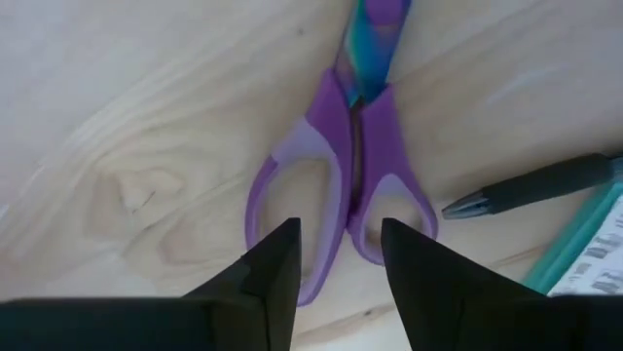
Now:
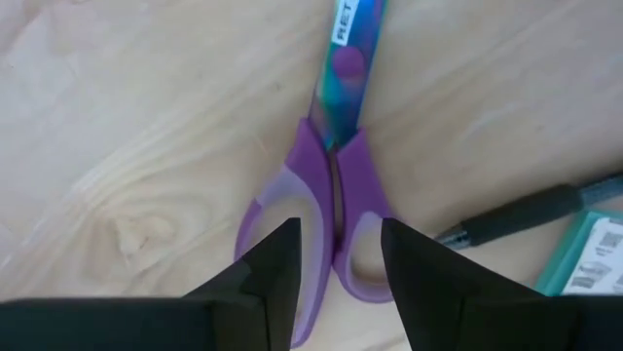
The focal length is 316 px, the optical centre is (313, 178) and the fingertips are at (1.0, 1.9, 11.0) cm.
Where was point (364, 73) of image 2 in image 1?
[399, 21]
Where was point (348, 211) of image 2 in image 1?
[367, 174]
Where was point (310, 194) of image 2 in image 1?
[330, 152]
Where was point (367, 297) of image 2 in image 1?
[379, 261]
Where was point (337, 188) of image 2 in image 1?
[359, 147]
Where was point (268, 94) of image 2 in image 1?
[289, 39]
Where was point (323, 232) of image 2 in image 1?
[342, 192]
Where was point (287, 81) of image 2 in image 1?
[312, 26]
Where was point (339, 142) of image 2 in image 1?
[364, 99]
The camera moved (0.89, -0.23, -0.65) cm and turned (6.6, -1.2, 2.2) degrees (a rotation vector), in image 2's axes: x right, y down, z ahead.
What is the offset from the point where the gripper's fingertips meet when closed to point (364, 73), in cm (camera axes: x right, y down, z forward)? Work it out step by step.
Match in image 1: (399, 21)
Lens distortion: small
Corrected for the turn = (399, 21) rotated by (-6.6, 1.2, -2.2) degrees = (397, 60)
Parallax in x = 397 − 364 = 33 px
Pixels from centre = 397 − 313 = 84 px
Depth = (focal length × move right − pixels from centre × move ahead) / parallax = (316 × 0.89 − 84 × (-0.65)) / 33 = (281.24 − (-54.6)) / 33 = 335.84 / 33 = 10.2 cm
Right of the camera = (x − centre x) × depth / focal length = (364 − 313) × 10.2 / 316 = 1.6 cm
Down from the camera = (y − centre y) × depth / focal length = (73 − 178) × 10.2 / 316 = -3.4 cm
From the fingertips = (right, down, depth) − fingertips = (1.6, -3.4, 10.2) − (1.0, 1.9, 11.0) = (0.6, -5.3, -0.8) cm
Between the fingers? no
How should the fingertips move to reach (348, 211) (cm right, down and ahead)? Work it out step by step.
Match in image 1: (367, 174)
Lens distortion: small
Corrected for the turn = (367, 174) rotated by (-6.6, 1.2, -2.2) degrees = (375, 208)
Parallax in x = 375 − 348 = 27 px
Pixels from centre = 375 − 313 = 62 px
Depth = (focal length × move right − pixels from centre × move ahead) / parallax = (316 × 0.89 − 62 × (-0.65)) / 27 = (281.24 − (-40.3)) / 27 = 321.54 / 27 = 11.9 cm
Right of the camera = (x − centre x) × depth / focal length = (348 − 313) × 11.9 / 316 = 1.3 cm
Down from the camera = (y − centre y) × depth / focal length = (211 − 178) × 11.9 / 316 = 1.2 cm
From the fingertips = (right, down, depth) − fingertips = (1.3, 1.2, 11.9) − (1.0, 1.9, 11.0) = (0.3, -0.7, 0.9) cm
Between the fingers? maybe
